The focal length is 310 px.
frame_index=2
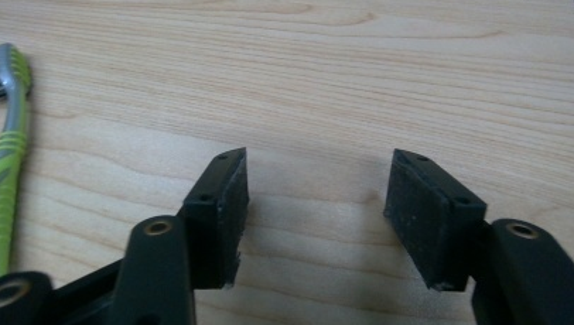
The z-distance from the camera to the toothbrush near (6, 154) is 111 mm.
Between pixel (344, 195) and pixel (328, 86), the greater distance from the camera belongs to pixel (328, 86).
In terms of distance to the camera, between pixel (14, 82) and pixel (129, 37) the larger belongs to pixel (129, 37).
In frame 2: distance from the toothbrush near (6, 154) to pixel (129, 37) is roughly 79 mm
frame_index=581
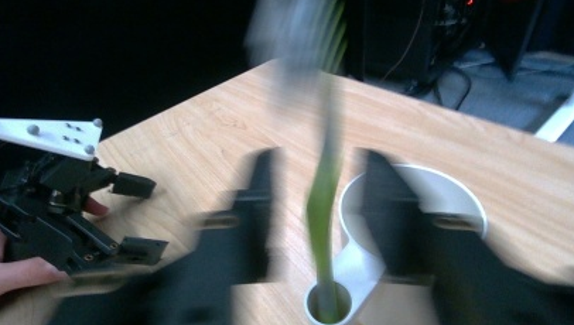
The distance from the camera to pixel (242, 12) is 1154 mm.
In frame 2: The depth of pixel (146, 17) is 164 mm.
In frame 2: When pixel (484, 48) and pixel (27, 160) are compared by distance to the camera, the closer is pixel (27, 160).
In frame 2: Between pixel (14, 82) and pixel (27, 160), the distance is 37 mm.
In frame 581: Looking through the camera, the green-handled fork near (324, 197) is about 99 mm away.
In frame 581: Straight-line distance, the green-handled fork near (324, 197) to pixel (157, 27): 1044 mm.
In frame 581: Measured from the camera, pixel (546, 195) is 278 mm away.
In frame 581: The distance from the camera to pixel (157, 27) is 953 mm.
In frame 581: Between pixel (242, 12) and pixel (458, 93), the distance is 1136 mm.
